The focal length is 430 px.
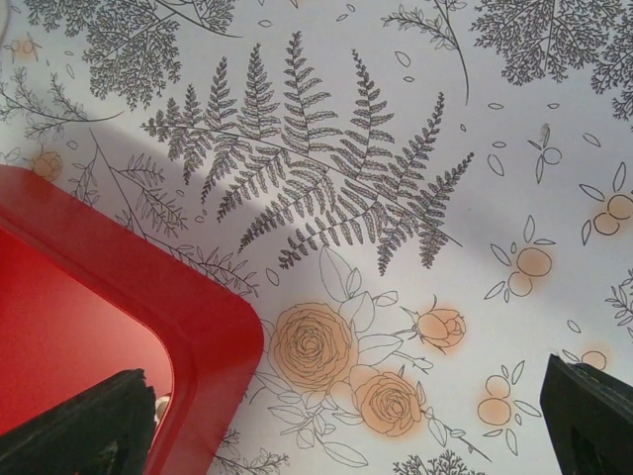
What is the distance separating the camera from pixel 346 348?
0.604ft

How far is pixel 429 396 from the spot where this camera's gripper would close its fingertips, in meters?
0.09

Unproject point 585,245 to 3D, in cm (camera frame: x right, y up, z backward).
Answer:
(10.3, -0.3, -15.4)

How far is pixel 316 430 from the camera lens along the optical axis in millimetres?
188

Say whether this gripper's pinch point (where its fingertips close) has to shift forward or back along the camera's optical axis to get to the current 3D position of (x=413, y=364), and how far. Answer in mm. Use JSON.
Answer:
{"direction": "forward", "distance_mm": 80}

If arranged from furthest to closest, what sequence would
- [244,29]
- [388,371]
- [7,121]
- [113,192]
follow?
[7,121] → [113,192] → [244,29] → [388,371]

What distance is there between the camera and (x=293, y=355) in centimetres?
19.2

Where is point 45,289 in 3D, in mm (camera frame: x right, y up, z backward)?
(-143, -28, -235)

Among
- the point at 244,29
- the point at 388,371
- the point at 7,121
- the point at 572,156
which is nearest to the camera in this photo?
the point at 572,156

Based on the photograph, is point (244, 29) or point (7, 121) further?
point (7, 121)

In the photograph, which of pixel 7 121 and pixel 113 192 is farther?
pixel 7 121

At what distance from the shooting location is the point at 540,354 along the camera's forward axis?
6.25 inches

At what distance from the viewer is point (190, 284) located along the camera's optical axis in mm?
188

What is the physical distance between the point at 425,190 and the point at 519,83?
0.06 meters

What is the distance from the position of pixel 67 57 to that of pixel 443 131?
201 mm

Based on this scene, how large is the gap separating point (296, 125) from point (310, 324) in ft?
0.29

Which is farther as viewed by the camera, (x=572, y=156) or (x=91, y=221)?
(x=91, y=221)

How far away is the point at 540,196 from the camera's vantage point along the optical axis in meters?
0.16

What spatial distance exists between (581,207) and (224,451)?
190 mm

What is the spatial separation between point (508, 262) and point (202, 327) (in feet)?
0.40

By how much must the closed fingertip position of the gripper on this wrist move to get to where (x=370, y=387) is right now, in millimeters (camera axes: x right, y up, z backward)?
(14, -30, -86)

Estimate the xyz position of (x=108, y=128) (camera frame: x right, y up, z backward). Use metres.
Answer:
(-0.106, 0.056, -0.226)

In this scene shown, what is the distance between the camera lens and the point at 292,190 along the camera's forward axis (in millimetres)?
193

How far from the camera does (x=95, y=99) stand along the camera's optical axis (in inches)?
9.01

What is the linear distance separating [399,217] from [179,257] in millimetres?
108

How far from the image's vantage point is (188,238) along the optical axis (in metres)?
0.21

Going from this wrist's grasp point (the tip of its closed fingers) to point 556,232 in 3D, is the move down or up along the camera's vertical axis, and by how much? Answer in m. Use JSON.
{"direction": "up", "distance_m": 0.037}
